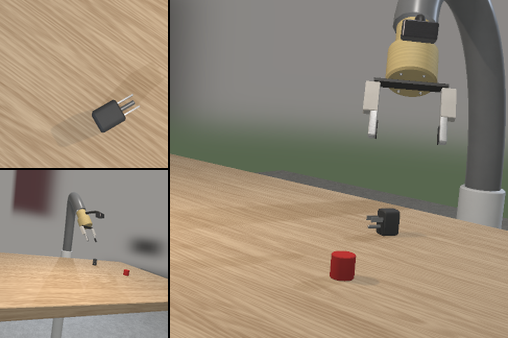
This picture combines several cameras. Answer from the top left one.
> Please report the distance between the lens and the charger at (111,114).
9.1 in.
> How far back from the lens is the spot at (114,58)?
11.0 in.
> Is the spot at (99,122) less than 3.8 in out from the lens? Yes or no?
No.
> Range to the spot at (126,35)?
11.2 in.
> what is distance of the spot at (60,71) to the camera
10.9 in.
> What's the distance to the spot at (21,139) from the camera position?
10.4 in.
> Check whether the distance from the camera to the spot at (32,123) exceeds 5 in. Yes or no?
Yes.
